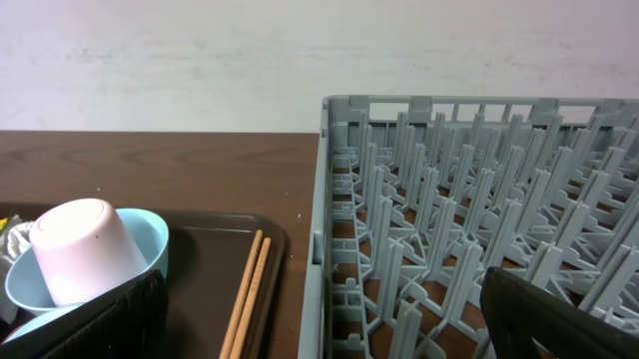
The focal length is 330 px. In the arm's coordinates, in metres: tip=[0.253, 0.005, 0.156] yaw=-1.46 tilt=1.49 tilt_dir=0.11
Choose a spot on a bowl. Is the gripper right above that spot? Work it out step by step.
Bowl: pixel (145, 224)
Going straight down, the gripper lands: below the picture
Offset right in the picture ≈ -0.170 m
Offset up in the picture ≈ 0.184 m
Picture right, in the arm's axes = (cos(yaw), sin(yaw)) = (cos(-1.46), sin(-1.46)) = (0.111, -0.994)
Picture up, in the arm's axes = (-sin(yaw), cos(yaw)) = (0.994, 0.111)
Move = offset right · picture right + offset up · picture up = -0.170 · (0.111, -0.994) + 0.184 · (0.994, 0.111) = (0.164, 0.189) m
New position = tip + move = (0.253, 0.005) + (0.164, 0.189) = (0.417, 0.194) m
Distance to move = √(0.164² + 0.189²) = 0.250 m
Lined up (within 0.02 m)? 0.250 ≥ 0.02, so no
